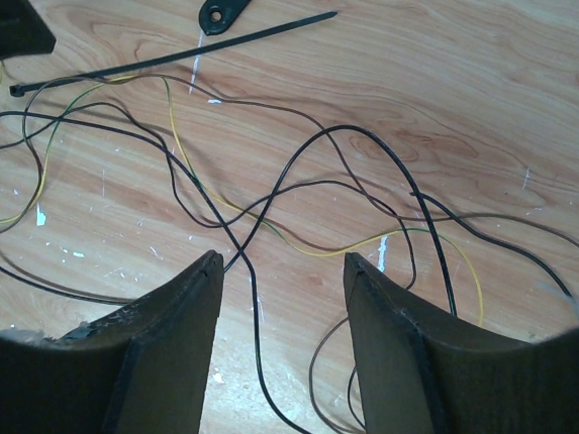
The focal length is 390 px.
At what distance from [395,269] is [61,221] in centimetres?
24.6

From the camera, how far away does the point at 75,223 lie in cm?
29.0

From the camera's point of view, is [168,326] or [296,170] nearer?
[168,326]

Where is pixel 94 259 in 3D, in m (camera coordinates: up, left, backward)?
(-0.032, 0.144, -0.288)

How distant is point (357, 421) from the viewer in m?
0.268

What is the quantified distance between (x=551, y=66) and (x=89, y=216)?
0.332m

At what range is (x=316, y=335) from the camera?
0.886 ft

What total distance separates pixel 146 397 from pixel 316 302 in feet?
0.673

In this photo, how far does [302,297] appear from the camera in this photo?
10.65 inches

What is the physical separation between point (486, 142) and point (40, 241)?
32.6 centimetres

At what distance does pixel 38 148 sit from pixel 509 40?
1.117 feet

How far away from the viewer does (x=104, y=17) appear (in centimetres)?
28.3

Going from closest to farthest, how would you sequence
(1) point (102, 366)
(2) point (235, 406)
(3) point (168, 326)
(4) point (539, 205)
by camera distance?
(1) point (102, 366) < (3) point (168, 326) < (4) point (539, 205) < (2) point (235, 406)

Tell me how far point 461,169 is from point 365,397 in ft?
0.617

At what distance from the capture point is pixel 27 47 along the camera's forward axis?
22.6cm

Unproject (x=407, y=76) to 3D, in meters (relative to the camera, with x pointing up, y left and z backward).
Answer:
(0.094, -0.078, -0.259)

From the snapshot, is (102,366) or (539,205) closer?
(102,366)

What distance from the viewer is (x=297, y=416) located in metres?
0.273

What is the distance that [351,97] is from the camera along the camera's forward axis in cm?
26.3

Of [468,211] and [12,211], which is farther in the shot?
[12,211]

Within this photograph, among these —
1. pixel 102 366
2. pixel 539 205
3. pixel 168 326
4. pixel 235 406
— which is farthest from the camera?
pixel 235 406

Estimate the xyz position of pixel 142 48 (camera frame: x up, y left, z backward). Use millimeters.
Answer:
(122, 106, -280)

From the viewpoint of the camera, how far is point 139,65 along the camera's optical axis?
0.281 m
